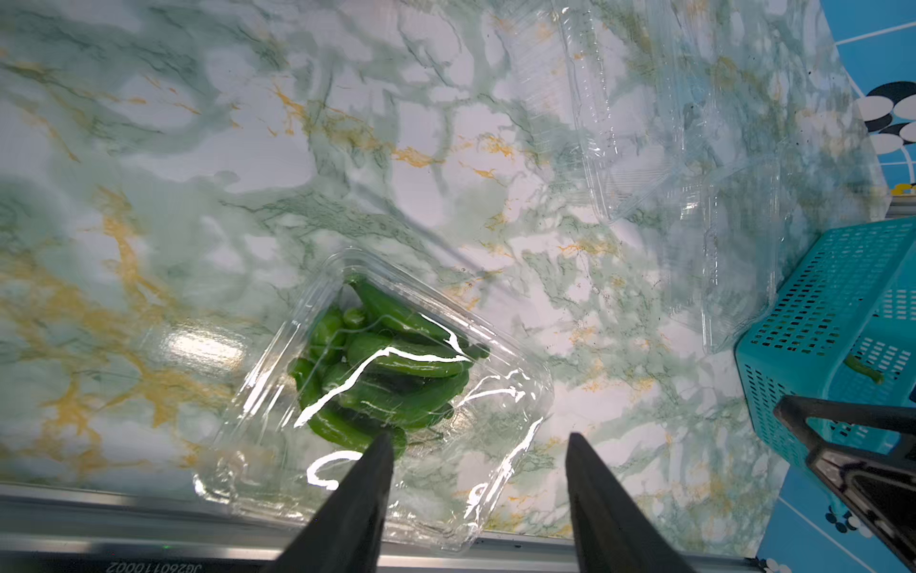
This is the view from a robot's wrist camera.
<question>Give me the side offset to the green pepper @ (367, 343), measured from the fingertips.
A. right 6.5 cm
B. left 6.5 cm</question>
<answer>B.</answer>
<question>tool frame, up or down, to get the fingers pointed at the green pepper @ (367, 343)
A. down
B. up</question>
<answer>A.</answer>
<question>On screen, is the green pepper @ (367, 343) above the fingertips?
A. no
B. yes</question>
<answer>B.</answer>
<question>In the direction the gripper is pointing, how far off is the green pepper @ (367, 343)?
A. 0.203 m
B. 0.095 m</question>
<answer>B.</answer>
